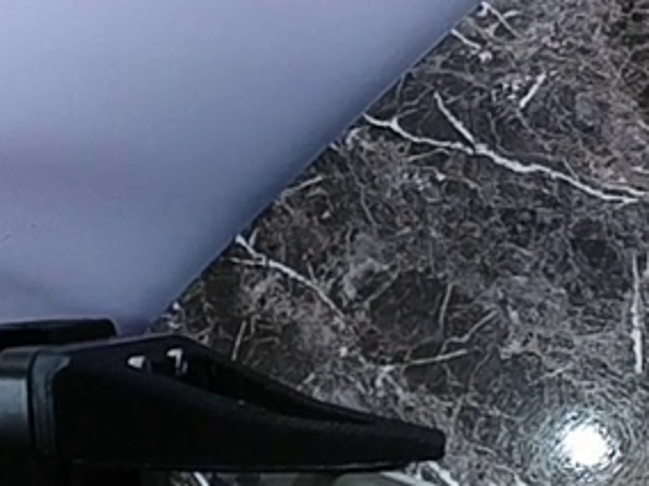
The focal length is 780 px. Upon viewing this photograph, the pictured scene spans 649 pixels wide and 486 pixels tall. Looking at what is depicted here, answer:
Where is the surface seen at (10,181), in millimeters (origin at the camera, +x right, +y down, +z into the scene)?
(-264, -56, 625)

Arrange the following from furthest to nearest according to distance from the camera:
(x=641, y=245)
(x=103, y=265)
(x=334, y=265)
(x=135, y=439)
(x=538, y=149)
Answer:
(x=103, y=265), (x=334, y=265), (x=538, y=149), (x=641, y=245), (x=135, y=439)

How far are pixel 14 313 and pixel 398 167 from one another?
14.54 inches

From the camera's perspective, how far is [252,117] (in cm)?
71.7

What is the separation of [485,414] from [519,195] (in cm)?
17.5

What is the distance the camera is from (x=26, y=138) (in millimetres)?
616

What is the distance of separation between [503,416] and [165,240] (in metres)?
0.379

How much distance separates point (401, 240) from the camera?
610mm

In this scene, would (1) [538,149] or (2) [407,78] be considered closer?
(1) [538,149]

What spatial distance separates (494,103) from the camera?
2.105 ft

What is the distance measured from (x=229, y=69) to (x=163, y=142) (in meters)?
0.087

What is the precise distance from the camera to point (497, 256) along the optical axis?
556mm

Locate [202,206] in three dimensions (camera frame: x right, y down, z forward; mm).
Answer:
(-115, -35, 736)

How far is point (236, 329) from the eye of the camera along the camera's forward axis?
652mm

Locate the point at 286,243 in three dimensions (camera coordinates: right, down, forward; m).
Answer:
(-0.032, 0.000, 0.677)

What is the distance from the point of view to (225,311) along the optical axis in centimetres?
67.1

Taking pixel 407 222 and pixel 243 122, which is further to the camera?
pixel 243 122

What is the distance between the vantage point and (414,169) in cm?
64.5

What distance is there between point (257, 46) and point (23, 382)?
583 millimetres

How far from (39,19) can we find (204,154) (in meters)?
0.200

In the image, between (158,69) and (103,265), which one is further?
(103,265)

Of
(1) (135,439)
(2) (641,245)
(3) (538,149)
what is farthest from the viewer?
(3) (538,149)

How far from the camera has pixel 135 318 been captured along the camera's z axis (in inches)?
29.75
